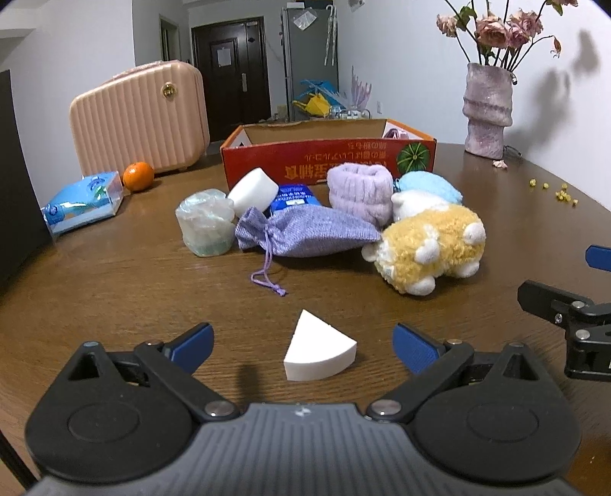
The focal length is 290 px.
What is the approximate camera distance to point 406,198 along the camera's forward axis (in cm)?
26.2

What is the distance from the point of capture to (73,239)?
0.340 meters

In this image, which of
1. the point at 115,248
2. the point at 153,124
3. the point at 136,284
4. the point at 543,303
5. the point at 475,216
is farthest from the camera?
the point at 153,124

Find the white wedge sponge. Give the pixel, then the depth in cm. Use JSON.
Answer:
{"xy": [319, 353], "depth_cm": 15.5}

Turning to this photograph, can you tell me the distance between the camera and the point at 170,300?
0.225 meters

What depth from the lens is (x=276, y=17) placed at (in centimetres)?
333.4

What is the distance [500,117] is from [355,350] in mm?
668

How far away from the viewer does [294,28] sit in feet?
7.390

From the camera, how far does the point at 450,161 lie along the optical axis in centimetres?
52.9

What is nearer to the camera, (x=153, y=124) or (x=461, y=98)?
(x=153, y=124)

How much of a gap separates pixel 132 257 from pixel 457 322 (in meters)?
0.328

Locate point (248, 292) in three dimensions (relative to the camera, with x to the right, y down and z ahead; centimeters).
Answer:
(-4.5, 3.1, 23.0)

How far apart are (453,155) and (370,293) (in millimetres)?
532

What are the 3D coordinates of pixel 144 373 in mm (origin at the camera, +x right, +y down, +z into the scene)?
(-56, 41, 82)

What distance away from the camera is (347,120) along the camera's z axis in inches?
22.34

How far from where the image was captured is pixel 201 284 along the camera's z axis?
0.241m

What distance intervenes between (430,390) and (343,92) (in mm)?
2971

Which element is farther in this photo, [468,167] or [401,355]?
[468,167]
